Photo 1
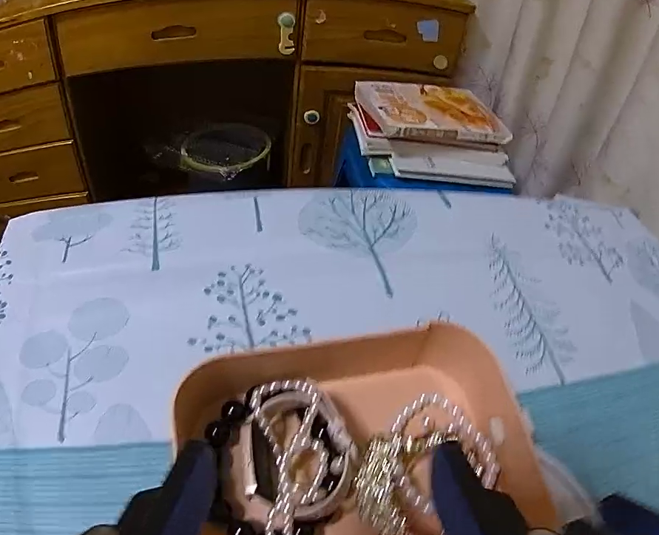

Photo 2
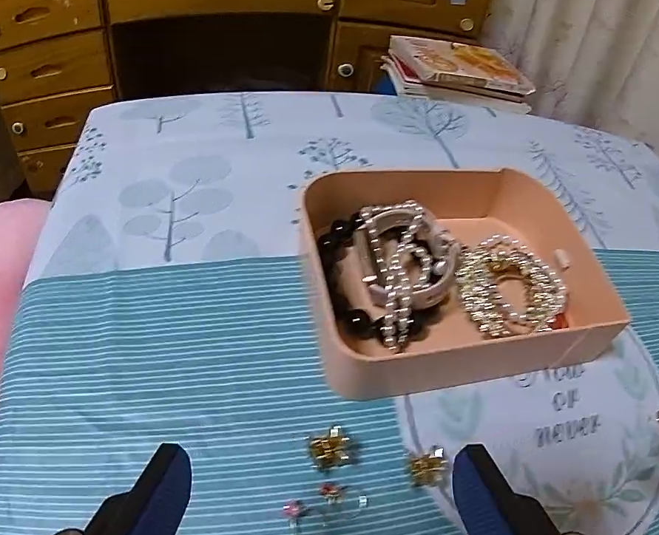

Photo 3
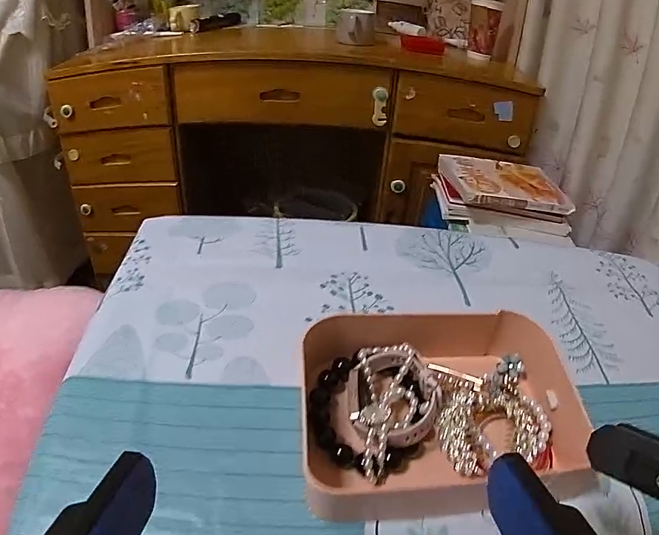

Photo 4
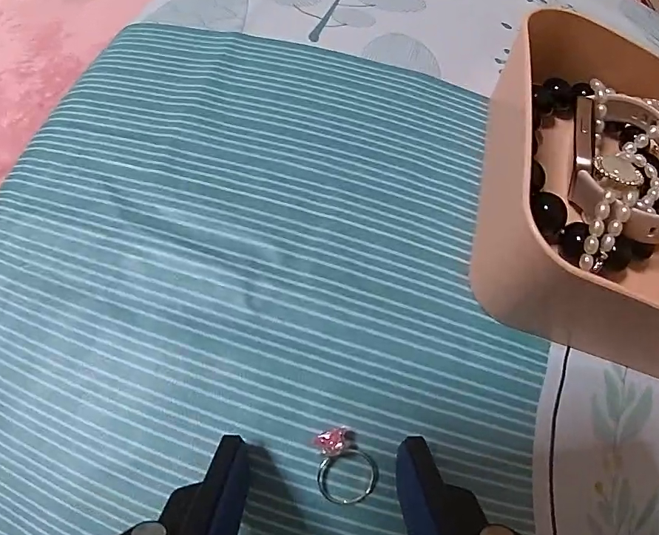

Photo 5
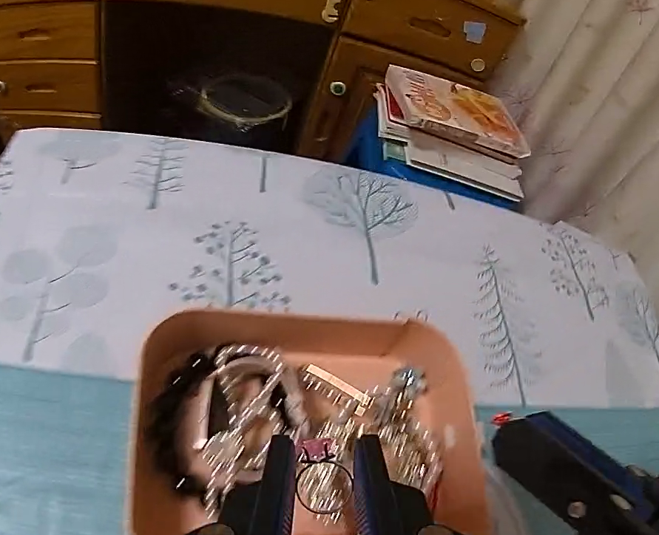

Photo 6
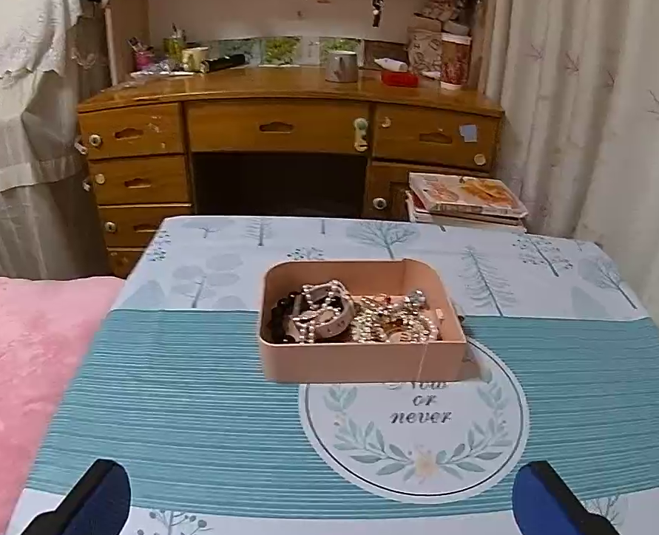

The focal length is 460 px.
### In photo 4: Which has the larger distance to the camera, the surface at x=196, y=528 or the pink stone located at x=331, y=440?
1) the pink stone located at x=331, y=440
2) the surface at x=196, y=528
1)

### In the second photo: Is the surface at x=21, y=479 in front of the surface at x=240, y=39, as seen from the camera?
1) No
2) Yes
2)

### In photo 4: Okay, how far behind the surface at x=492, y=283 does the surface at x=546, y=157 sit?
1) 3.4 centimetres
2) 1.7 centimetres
1)

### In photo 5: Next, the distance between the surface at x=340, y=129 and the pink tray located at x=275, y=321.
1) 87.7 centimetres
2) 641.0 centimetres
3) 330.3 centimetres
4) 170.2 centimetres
1)

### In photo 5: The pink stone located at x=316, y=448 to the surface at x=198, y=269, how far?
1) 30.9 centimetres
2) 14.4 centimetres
2)

